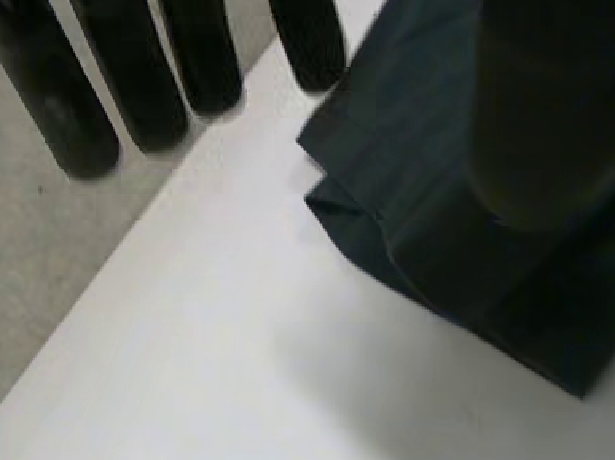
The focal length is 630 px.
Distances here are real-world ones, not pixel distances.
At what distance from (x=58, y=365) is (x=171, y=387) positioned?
0.809 ft

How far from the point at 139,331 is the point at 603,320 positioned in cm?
34.8

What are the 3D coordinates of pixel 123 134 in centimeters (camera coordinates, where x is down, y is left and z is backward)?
(-10.1, 19.5, -64.8)

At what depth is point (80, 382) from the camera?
496 mm

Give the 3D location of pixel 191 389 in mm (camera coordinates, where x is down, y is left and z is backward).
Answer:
(90, 66, -357)

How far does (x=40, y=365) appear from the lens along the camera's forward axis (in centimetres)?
61.7

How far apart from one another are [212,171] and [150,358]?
207 millimetres

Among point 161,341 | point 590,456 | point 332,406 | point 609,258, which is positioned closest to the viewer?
point 590,456

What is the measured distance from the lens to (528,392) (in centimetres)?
20.5

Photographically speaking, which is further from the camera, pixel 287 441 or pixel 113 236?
pixel 113 236

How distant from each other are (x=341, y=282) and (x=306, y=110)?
209 mm

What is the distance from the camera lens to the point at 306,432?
267 millimetres

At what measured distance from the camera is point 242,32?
0.684 metres

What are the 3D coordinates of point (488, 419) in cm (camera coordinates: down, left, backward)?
(6.1, -5.8, -20.8)

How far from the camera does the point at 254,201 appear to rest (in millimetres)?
452

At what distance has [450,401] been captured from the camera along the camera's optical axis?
0.223 metres

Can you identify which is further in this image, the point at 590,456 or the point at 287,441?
the point at 287,441

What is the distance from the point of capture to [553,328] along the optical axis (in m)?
0.208

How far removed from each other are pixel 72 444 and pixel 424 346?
0.975ft

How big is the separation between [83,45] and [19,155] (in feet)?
0.419

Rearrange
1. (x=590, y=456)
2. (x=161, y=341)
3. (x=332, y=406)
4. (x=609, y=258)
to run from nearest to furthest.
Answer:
(x=590, y=456)
(x=609, y=258)
(x=332, y=406)
(x=161, y=341)

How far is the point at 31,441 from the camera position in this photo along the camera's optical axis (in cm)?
50.1

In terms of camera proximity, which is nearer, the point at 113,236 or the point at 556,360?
the point at 556,360
